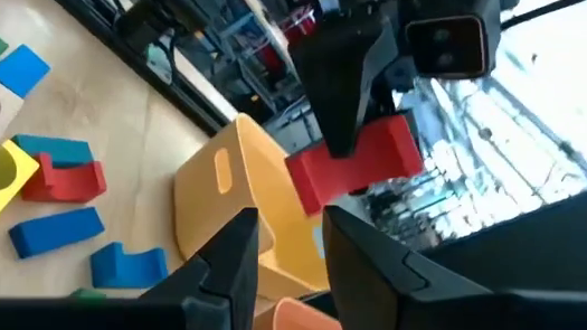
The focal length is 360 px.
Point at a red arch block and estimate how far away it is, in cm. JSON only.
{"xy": [328, 177], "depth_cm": 18.7}
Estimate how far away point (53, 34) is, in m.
0.414
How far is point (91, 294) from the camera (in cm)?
27.2
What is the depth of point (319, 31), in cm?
21.0
